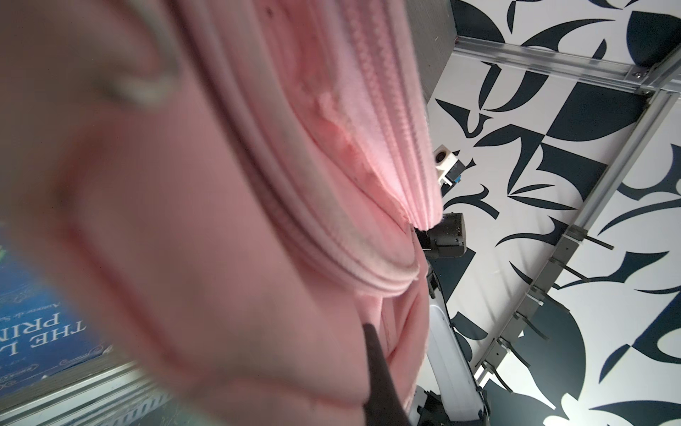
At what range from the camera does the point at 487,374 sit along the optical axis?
2.063 ft

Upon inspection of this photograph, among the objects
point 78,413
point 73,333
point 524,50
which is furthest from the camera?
point 524,50

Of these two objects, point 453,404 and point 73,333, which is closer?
point 73,333

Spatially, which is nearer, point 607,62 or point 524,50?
point 607,62

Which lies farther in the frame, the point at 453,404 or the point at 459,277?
the point at 459,277

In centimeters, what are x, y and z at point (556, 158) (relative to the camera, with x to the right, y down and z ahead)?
(51.4, -10.9, 57.8)

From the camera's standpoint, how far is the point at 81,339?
0.252 meters

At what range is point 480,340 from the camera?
646 millimetres

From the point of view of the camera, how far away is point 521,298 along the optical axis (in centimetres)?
60.2

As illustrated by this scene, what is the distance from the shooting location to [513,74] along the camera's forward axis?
0.631m

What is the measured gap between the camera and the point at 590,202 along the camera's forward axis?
53.5 centimetres

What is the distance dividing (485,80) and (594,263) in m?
0.496

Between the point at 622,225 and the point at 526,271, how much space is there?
0.204 metres

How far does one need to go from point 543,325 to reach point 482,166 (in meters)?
0.398

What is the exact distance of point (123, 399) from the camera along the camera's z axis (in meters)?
0.335

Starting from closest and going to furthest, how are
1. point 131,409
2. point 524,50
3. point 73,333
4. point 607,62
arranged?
point 73,333, point 131,409, point 607,62, point 524,50

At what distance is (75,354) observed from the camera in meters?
0.255

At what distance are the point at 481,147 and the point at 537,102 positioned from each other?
15.4 centimetres

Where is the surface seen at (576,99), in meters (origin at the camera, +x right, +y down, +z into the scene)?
(0.548, -0.236, 0.563)

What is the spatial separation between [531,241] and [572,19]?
1.481 feet

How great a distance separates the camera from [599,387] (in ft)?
1.719

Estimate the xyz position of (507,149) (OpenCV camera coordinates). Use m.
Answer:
(0.430, -0.139, 0.633)

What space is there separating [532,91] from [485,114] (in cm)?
11.1
